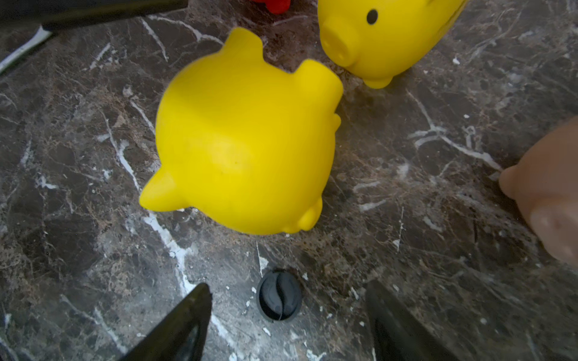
> how far forward must the claw go to be level with the loose black plug
a) 4.4 centimeters
b) 8.9 centimeters
c) 17.7 centimeters
d) 35.5 centimeters
a) 4.4 centimeters
> Horizontal and vertical move so the jaws point at the loose black plug?
a) left by 0.8 centimeters, then down by 6.3 centimeters
b) left by 0.8 centimeters, then up by 6.3 centimeters
a) left by 0.8 centimeters, then down by 6.3 centimeters
